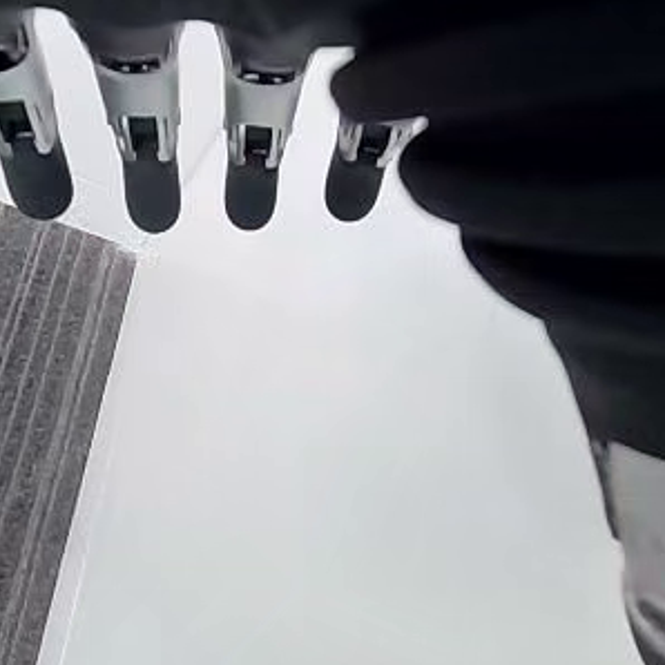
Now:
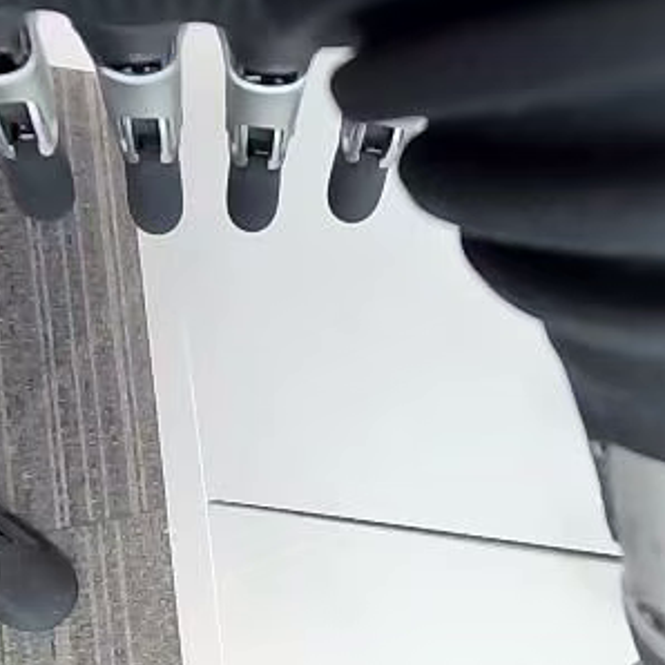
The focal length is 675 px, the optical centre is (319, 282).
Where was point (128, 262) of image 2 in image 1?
[83, 420]
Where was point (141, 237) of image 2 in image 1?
[101, 398]
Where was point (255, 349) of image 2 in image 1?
[142, 534]
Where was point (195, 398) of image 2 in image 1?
[83, 583]
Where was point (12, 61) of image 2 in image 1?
on the gripper
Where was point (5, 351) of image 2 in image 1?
out of view
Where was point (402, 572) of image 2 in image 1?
out of view
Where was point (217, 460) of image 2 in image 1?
out of view
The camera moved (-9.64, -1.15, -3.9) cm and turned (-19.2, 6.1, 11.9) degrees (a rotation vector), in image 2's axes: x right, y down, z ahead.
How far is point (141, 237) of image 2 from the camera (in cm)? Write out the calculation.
Same point in image 1: (101, 398)
Lens distortion: small
Corrected for the turn = (101, 398) rotated by (19.2, -6.1, -11.9) degrees = (28, 223)
Parallax in x = 28 − 141 = -113 px
Pixels from centre = 28 − 319 = -291 px
Depth = (focal length × move right − pixels from centre × move ahead) / parallax = (675 × (-9.64) − (-291) × (-3.9)) / (-113) = (-6507 − 1134.9) / (-113) = -7641.9 / (-113) = 67.6 cm
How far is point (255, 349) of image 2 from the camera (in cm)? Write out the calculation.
Same point in image 1: (142, 534)
Lens distortion: small
Corrected for the turn = (142, 534) rotated by (19.2, -6.1, -11.9) degrees = (110, 338)
Parallax in x = 110 − 255 = -145 px
Pixels from centre = 110 − 319 = -209 px
Depth = (focal length × move right − pixels from centre × move ahead) / parallax = (675 × (-9.64) − (-209) × (-3.9)) / (-145) = (-6507 − 815.1) / (-145) = -7322.1 / (-145) = 50.5 cm
